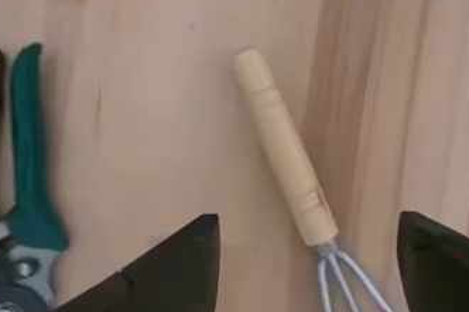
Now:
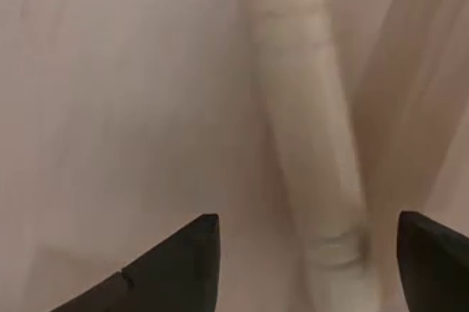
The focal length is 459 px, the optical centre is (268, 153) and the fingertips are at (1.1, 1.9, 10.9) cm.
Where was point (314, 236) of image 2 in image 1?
[293, 196]
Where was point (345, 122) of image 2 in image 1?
[297, 134]
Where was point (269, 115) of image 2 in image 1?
[259, 139]
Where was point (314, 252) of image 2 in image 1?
[295, 204]
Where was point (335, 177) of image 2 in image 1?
[297, 162]
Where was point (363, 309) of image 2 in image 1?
[327, 233]
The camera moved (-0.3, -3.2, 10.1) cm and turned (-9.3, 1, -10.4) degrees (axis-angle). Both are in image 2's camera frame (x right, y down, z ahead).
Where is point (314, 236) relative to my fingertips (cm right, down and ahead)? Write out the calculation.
Same point in image 1: (293, 196)
Lens distortion: small
With the camera's turn undone = (293, 196) rotated by (9.3, -1, 10.4) degrees = (284, 125)
Parallax in y = 125 - 236 = -111 px
Pixels from centre = 125 - 153 = -28 px
Depth = (focal length · move down - pixels from centre · move ahead) / parallax = (459 · (-3.2) - (-28) · 10.1) / (-111) = (-1468.8 - (-282.8)) / (-111) = -1186 / (-111) = 10.7 cm
Right of the camera = (x - centre x) · depth / focal length = (314 - 268) · 10.7 / 459 = 1.1 cm
Down from the camera = (y - centre y) · depth / focal length = (236 - 153) · 10.7 / 459 = 1.9 cm
Offset = (right, down, depth) - fingertips = (1.1, 1.9, 10.7) - (1.1, 1.9, 10.9) = (0.0, 0.0, -0.2) cm
If I closed now, would that point be between the fingertips? yes
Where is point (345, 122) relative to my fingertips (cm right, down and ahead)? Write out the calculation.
Same point in image 1: (297, 134)
Lens distortion: small
With the camera's turn undone = (297, 134) rotated by (9.3, -1, 10.4) degrees = (299, 64)
Parallax in y = 64 - 122 = -58 px
Pixels from centre = 64 - 153 = -89 px
Depth = (focal length · move down - pixels from centre · move ahead) / parallax = (459 · (-3.2) - (-89) · 10.1) / (-58) = (-1468.8 - (-898.9)) / (-58) = -569.9 / (-58) = 9.8 cm
Right of the camera = (x - centre x) · depth / focal length = (345 - 268) · 9.8 / 459 = 1.6 cm
Down from the camera = (y - centre y) · depth / focal length = (122 - 153) · 9.8 / 459 = -0.7 cm
Offset = (right, down, depth) - fingertips = (1.6, -0.7, 9.8) - (1.1, 1.9, 10.9) = (0.5, -2.6, -1.1) cm
If I closed now, would that point be between the fingertips? no
